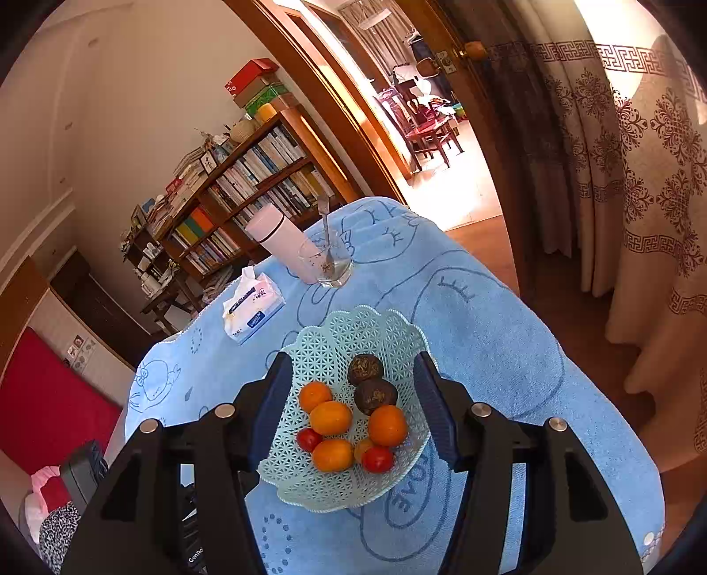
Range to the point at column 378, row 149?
~1.381 metres
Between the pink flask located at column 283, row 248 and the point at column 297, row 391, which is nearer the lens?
the point at column 297, row 391
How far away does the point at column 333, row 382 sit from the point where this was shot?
~0.317 metres
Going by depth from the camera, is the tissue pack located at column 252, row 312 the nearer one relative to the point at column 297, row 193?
yep
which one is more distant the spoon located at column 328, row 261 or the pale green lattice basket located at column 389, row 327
the spoon
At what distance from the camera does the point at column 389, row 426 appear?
~0.206 metres
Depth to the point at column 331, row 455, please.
~0.218 metres
